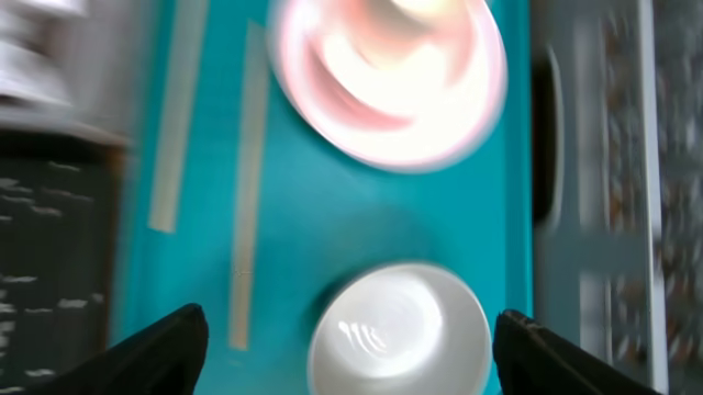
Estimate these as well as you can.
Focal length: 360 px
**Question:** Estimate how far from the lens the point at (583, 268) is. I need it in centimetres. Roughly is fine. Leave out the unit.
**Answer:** 27

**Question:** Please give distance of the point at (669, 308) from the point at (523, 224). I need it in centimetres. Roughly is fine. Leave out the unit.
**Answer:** 11

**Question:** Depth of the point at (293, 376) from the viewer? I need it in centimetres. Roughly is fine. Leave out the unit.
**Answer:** 26

